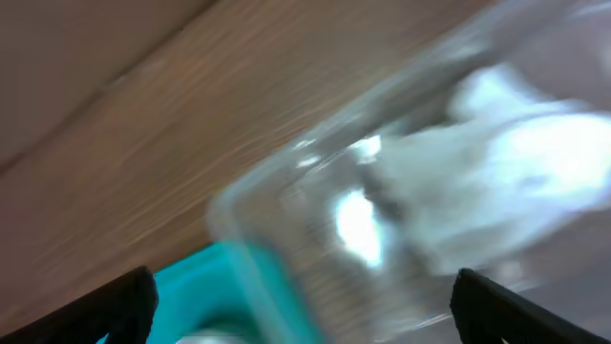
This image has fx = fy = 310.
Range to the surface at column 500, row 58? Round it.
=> The camera is 22 centimetres from the surface at column 500, row 58.
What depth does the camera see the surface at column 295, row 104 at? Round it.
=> Its depth is about 27 centimetres.
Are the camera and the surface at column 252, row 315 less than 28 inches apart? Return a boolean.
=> True
